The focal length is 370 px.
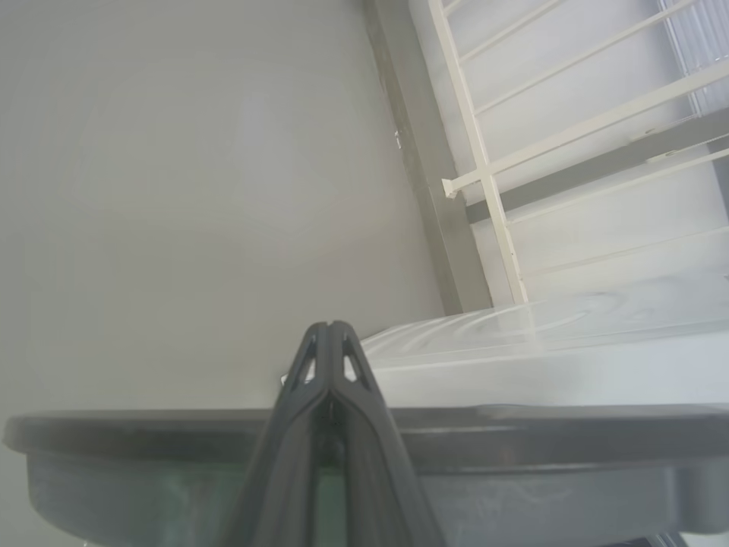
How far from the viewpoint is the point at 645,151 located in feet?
3.68

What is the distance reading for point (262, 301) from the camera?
2.546 feet

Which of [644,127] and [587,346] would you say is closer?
[587,346]

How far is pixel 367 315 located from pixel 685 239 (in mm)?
963

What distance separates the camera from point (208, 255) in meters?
0.71

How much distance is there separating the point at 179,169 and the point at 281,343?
1.341ft

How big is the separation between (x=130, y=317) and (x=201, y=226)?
0.23 meters

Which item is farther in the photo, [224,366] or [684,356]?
[224,366]

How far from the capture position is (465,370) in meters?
0.48

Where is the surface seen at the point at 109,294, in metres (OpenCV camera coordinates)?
(-0.408, 0.033, 0.565)

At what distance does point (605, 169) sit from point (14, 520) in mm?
1539

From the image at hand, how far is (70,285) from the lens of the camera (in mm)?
528

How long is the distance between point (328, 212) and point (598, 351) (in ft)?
2.44

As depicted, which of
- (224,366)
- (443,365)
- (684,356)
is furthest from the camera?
(224,366)

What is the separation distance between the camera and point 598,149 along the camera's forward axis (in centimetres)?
117.9

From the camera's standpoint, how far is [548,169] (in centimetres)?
126.3

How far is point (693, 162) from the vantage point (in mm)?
1072

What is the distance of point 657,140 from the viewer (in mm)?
1103

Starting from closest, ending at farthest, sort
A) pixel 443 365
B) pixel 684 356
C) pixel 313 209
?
1. pixel 684 356
2. pixel 443 365
3. pixel 313 209

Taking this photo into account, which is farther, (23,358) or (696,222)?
(696,222)

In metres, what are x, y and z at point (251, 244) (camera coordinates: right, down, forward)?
(-0.244, -0.063, 0.797)

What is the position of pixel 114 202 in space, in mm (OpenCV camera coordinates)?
(-429, -123, 612)

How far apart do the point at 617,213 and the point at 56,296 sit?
4.701 feet
